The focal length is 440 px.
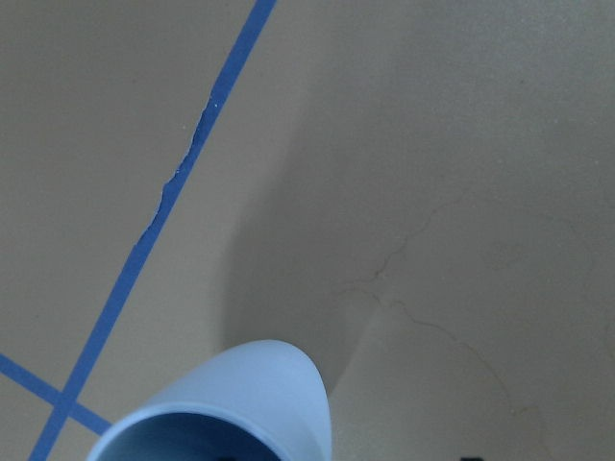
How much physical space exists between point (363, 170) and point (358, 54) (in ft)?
0.194

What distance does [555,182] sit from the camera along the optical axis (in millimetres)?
217

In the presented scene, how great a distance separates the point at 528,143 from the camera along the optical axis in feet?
0.714

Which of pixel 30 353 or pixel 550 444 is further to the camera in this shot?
pixel 30 353

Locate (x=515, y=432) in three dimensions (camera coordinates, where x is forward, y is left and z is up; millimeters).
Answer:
(224, -105, -103)

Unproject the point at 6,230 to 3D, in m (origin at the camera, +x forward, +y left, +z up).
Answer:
(0.255, 0.174, -0.001)

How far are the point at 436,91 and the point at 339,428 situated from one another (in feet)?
0.597

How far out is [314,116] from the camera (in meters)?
0.230

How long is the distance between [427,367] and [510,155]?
11.5 centimetres

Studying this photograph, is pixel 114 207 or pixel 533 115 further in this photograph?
pixel 114 207

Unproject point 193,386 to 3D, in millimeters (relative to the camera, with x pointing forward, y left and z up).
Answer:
(154, 40, -55)

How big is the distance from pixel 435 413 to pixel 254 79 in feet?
0.651

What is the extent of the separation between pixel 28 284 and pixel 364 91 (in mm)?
218

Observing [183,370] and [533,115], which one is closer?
[533,115]

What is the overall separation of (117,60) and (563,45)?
0.230 metres

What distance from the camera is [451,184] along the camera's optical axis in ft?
0.732

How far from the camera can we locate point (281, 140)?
0.765 feet

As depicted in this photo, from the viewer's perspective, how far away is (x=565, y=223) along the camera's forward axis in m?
0.217

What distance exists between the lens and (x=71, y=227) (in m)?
0.250

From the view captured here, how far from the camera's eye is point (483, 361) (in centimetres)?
22.5

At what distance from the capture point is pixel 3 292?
25.7 cm
